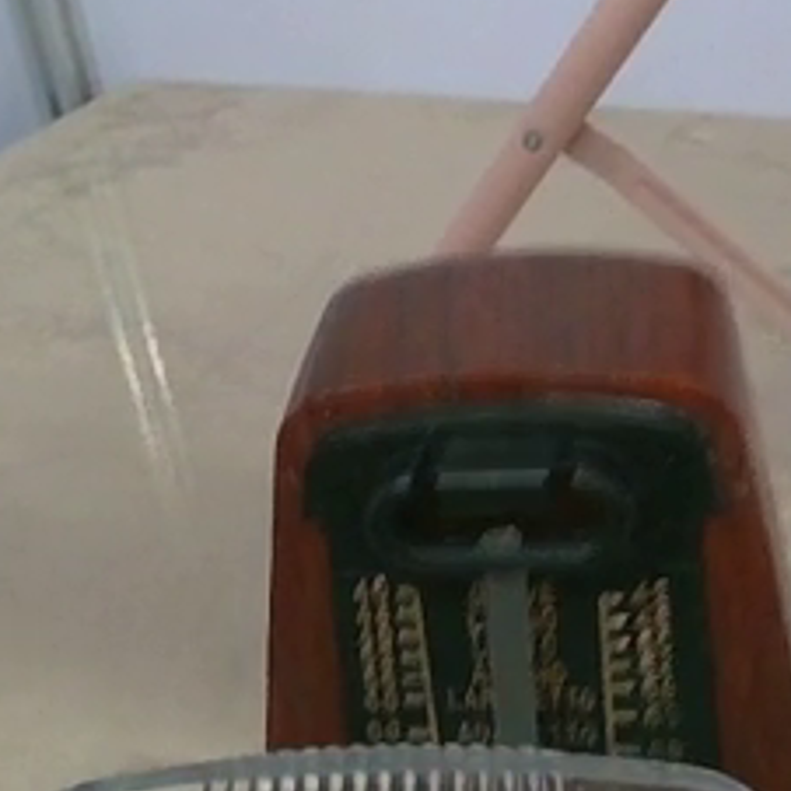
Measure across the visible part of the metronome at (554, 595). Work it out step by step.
Actual size ≈ 4.4 cm
Opposite edges: (271, 595), (785, 595)
Size in the image = 785 - 271 = 514 px
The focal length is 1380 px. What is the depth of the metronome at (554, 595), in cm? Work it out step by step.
Depth = focal length · actual size / size in the image = 1380 · 4.4 / 514 = 11.8 cm
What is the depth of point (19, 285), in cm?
61.8
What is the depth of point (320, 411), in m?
0.113
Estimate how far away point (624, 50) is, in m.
0.320
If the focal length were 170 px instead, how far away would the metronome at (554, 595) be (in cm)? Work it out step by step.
Depth = focal length · actual size / size in the image = 170 · 4.4 / 514 = 1.5 cm
